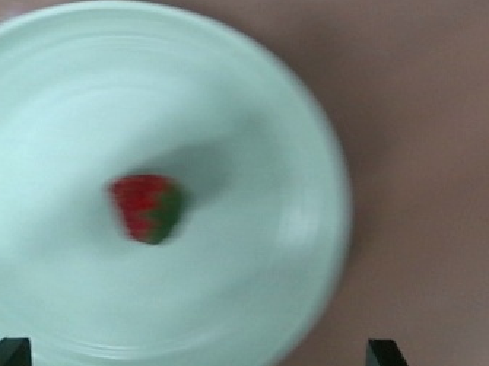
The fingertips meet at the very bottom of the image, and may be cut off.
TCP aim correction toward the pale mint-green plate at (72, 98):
Left 6 cm, up 7 cm
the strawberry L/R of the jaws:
Left
